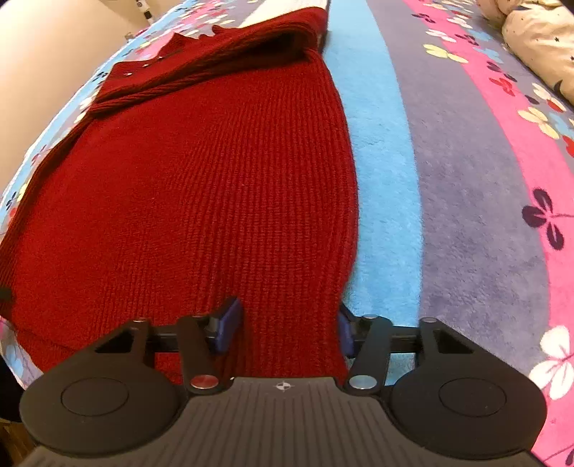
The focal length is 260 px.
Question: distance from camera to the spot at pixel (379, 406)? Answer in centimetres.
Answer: approx. 4.7 cm

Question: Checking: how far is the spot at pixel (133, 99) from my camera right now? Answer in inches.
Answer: approx. 13.1 in

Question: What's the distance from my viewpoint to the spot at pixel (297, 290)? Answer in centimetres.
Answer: approx. 14.2 cm

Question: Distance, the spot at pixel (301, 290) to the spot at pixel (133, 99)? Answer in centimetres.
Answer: approx. 39.4 cm

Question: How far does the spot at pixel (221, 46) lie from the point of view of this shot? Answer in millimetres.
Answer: approx. 282 mm

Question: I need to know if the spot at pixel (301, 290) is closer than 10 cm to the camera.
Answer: no

